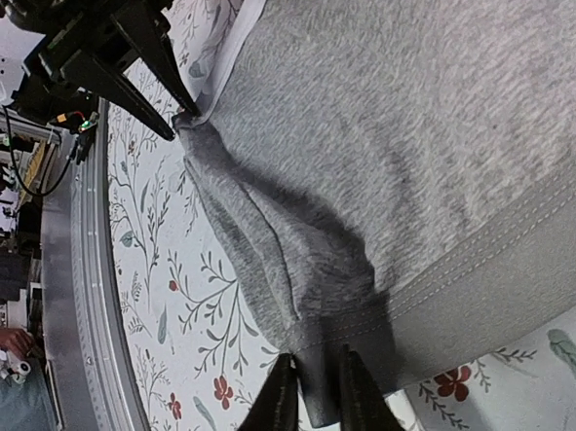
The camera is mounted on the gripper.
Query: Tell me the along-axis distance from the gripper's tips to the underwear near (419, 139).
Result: 49 mm.
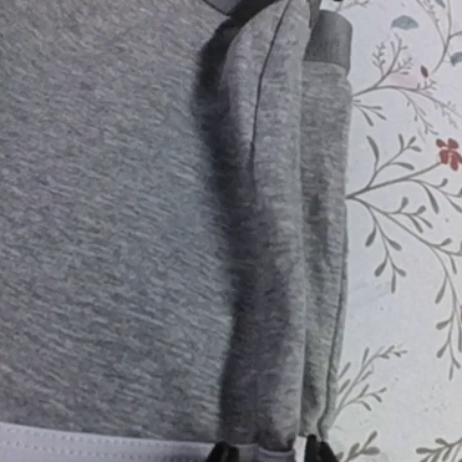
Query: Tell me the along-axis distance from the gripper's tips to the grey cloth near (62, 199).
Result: 36 mm.
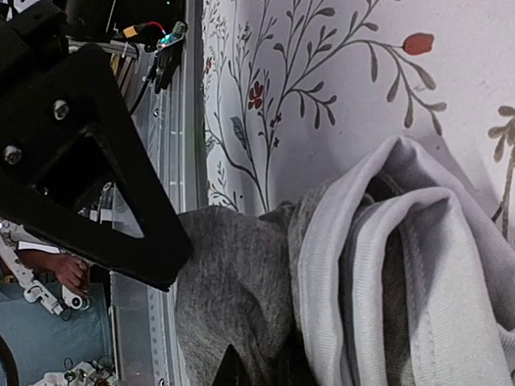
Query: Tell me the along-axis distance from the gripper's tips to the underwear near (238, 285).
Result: 10 mm.
